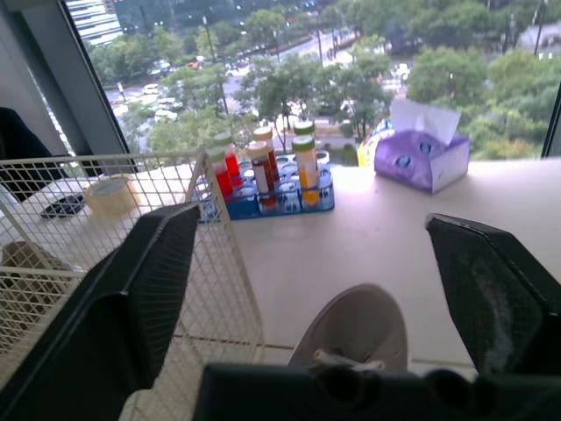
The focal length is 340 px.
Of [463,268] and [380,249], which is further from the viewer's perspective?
[380,249]

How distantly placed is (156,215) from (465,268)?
2.89 inches

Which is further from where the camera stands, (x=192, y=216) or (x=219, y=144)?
(x=219, y=144)

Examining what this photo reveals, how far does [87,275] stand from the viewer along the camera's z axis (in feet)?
0.211

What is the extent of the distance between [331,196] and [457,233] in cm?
46.0

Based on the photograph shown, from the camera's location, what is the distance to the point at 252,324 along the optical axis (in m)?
0.354

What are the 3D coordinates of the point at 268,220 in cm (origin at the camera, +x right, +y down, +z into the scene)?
(-1.9, 1.1, 55.1)

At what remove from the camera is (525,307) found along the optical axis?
61mm

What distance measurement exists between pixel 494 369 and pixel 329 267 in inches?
14.68

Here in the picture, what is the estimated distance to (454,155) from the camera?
52.5 cm

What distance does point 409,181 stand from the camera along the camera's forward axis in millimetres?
544

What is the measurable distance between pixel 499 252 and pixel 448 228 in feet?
0.069

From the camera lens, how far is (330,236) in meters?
0.495

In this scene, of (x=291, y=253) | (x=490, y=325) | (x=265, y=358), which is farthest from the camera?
(x=291, y=253)

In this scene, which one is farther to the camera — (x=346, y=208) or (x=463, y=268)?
(x=346, y=208)

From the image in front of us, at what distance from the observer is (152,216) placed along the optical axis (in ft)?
0.263

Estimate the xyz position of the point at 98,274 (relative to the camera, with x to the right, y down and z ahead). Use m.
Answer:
(-0.034, 0.011, 0.064)

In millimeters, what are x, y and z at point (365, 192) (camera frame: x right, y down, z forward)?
(140, -36, 569)

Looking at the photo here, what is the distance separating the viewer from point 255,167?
1.772ft

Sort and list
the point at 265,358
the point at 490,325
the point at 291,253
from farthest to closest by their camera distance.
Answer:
the point at 291,253
the point at 265,358
the point at 490,325

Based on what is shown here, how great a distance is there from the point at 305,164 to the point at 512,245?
1.541ft

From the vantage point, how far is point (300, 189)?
21.36 inches

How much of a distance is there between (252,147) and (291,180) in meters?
0.085
